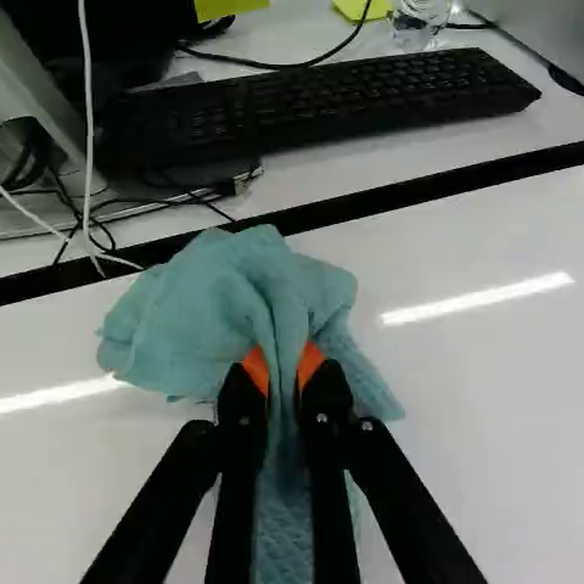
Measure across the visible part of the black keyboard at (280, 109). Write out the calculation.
True size ≈ 43.1 cm
Edges: (103, 138), (512, 72)
Size in pixels = √((512 - 103)² + (138 - 72)²) = 414 px
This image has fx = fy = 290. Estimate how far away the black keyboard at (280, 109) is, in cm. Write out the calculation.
Depth = focal length · true size / size in pixels = 290 · 43.1 / 414 = 30.2 cm
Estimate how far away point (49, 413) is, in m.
0.207
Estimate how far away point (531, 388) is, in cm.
19.2
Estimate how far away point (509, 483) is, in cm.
17.0
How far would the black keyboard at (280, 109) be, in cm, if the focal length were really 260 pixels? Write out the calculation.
Depth = focal length · true size / size in pixels = 260 · 43.1 / 414 = 27.1 cm
